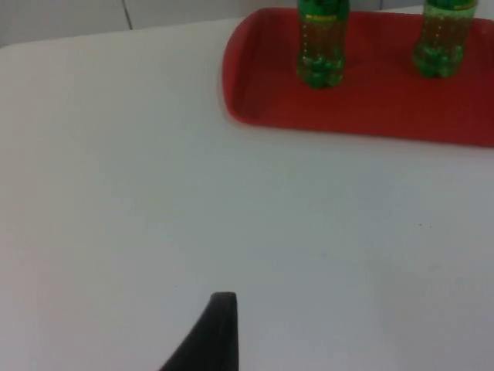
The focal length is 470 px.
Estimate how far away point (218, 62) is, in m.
0.670
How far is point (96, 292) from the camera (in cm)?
44.8
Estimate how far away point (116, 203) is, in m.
0.514
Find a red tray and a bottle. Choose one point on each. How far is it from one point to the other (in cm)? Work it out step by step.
Red tray: pixel (383, 98), depth ≈ 59.9 cm
Bottle: pixel (323, 17), depth ≈ 53.6 cm
Difference across the image ≈ 11.6 cm
Depth difference = 59.9 − 53.6 = 6.3 cm
Total distance = √(difference across the image² + depth difference²) = √(11.6² + 6.3²) = 13.2 cm
